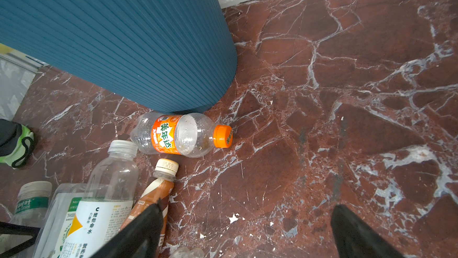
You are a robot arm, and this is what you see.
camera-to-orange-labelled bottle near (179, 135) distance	244 mm
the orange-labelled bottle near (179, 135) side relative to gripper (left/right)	Left
